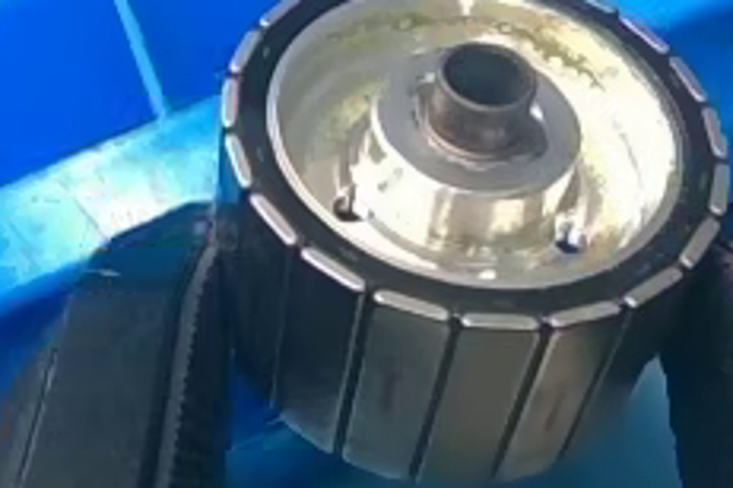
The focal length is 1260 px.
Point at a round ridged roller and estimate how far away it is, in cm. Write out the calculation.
Position in the image: (480, 172)
Edges: (233, 220), (718, 220)
Span in the image = 718 - 233 = 485 px
Physical span: about 3.3 cm
Distance from the camera = focal length * physical span / span in the image = 1260 * 3.3 / 485 = 8.6 cm
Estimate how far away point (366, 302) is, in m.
0.080
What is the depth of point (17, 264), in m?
0.104
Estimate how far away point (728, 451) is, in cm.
8.0
